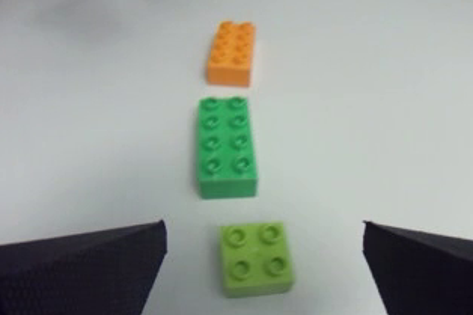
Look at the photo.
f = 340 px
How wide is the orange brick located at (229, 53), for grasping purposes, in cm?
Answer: 3.2 centimetres
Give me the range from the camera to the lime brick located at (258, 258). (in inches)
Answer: 6.0 inches
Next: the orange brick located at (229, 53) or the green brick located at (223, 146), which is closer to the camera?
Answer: the green brick
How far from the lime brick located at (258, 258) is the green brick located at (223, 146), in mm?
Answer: 68 millimetres
